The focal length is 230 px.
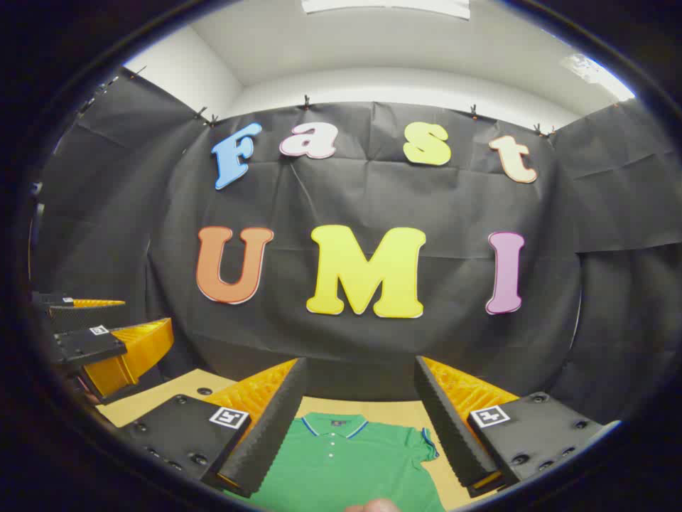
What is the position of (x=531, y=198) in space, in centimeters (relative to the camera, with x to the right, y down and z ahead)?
(76.0, -27.8, 65.9)

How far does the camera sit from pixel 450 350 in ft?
2.001

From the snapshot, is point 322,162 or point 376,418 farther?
point 322,162

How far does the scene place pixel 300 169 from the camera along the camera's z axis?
2.545 ft

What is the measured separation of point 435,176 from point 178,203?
0.957m

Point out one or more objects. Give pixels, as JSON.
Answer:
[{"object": "shirt", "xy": [347, 466]}]

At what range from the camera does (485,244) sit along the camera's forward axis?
2.142 ft

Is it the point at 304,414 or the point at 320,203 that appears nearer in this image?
the point at 304,414

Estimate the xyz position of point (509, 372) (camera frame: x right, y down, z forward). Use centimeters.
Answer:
(60.7, 48.4, 56.3)

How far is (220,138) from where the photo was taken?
0.765 m

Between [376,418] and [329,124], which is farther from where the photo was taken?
[329,124]

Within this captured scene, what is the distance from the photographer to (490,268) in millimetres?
630

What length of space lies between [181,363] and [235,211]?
71.2cm

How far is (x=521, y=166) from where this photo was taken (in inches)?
27.42

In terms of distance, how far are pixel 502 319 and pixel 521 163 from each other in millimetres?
771

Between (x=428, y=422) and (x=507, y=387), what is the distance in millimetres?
395

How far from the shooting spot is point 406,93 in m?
0.834

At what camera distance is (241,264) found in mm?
721
